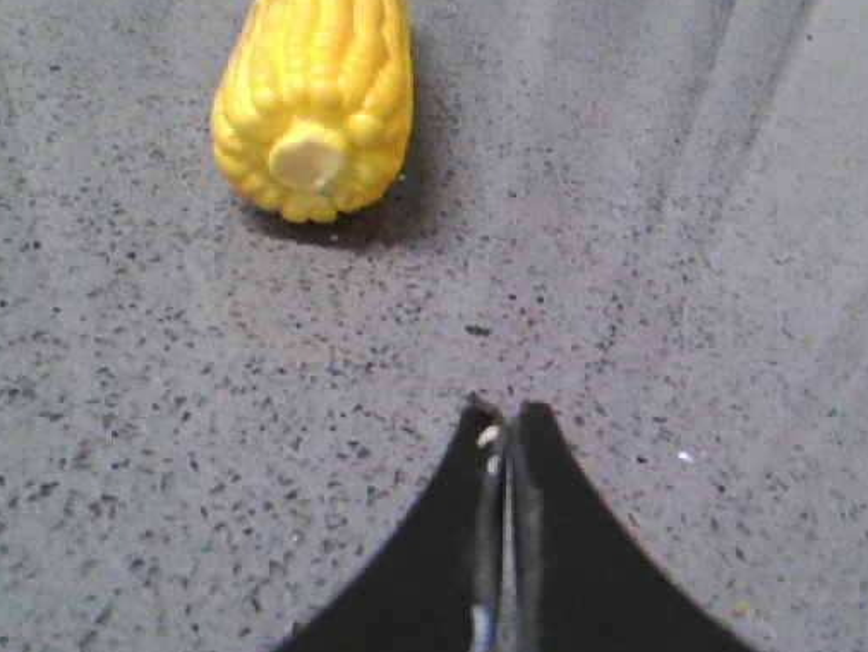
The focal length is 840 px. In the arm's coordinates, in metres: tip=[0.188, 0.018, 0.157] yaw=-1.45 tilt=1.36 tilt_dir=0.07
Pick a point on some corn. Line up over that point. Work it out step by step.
Corn: pixel (314, 102)
Where the gripper would land: (468, 646)
Error right in the image ≈ -0.045 m
Error up in the image ≈ 0.105 m
Image right, in the arm's axes = (cos(yaw), sin(yaw)) = (cos(-1.45), sin(-1.45)) = (0.121, -0.993)
Image up, in the arm's axes = (-sin(yaw), cos(yaw)) = (0.993, 0.121)
Move = error right · image right + error up · image up = -0.045 · (0.121, -0.993) + 0.105 · (0.993, 0.121) = (0.099, 0.057) m
Target = tip + move = (0.188, 0.018) + (0.099, 0.057) = (0.287, 0.075) m
Distance to move = √(0.099² + 0.057²) = 0.114 m
Already lined up (within 0.02 m)? 0.114 ≥ 0.02, so no
